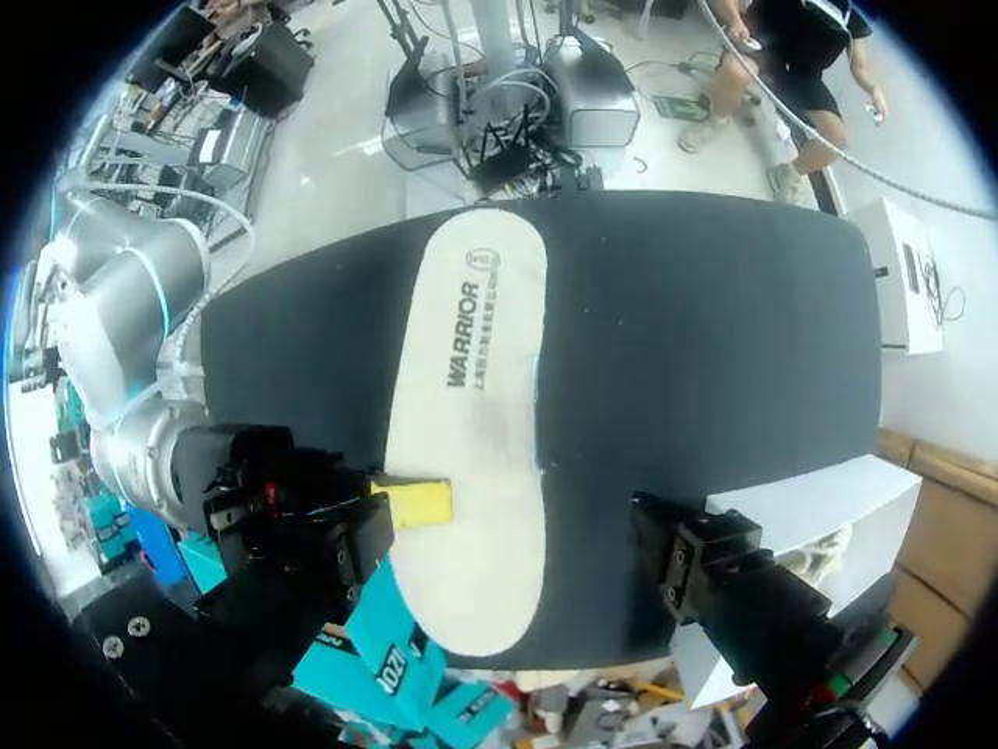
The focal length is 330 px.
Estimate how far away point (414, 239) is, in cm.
34.1
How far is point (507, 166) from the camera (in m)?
0.897
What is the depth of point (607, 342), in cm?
33.0
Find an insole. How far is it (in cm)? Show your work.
Position in the image: (476, 392)
Edges: (389, 431), (535, 432)
Size in pixels = √((535 - 389)² + (432 - 431)²) = 146 px
Physical size ≈ 7.1 cm
Depth = focal length · physical size / size in pixels = 330 · 7.1 / 146 = 16.0 cm
